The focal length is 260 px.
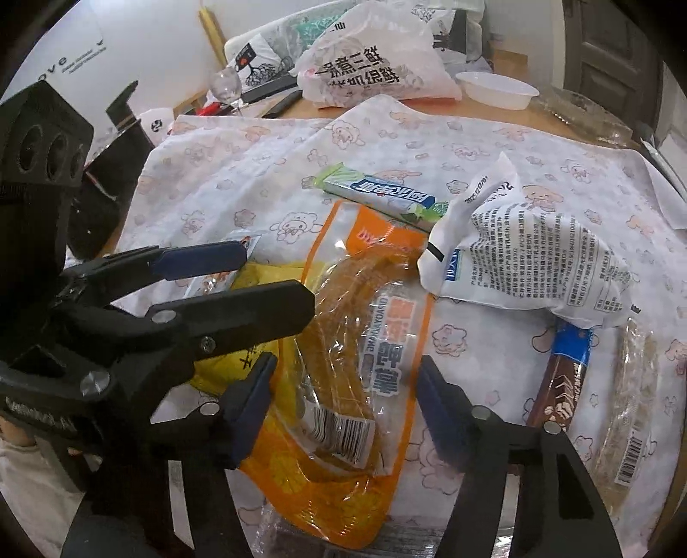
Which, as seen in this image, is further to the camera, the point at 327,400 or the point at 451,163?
the point at 451,163

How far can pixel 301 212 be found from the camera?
0.211m

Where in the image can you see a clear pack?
(636,386)

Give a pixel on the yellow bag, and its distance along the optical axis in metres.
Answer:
(223, 365), 0.132 metres

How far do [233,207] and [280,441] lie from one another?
201 mm

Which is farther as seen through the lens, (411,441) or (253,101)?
(253,101)

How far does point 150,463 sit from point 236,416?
0.106 ft

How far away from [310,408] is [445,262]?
0.106 meters

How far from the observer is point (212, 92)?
1.121ft

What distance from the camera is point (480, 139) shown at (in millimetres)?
225

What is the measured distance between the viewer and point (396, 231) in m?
0.165

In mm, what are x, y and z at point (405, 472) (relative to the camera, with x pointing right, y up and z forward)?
(29, -83, 99)

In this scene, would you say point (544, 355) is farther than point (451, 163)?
No

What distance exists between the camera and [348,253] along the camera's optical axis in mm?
160

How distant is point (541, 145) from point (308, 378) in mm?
335

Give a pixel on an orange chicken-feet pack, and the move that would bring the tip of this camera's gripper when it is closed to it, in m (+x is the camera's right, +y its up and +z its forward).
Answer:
[369, 326], offset (0.012, 0.020, 0.000)

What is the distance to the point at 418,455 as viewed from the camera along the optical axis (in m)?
0.102

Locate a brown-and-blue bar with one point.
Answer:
[563, 378]

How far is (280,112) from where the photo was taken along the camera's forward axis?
40.2 cm

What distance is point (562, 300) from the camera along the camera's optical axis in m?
0.095

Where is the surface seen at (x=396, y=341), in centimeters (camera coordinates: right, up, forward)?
(2.6, -2.3, 12.4)
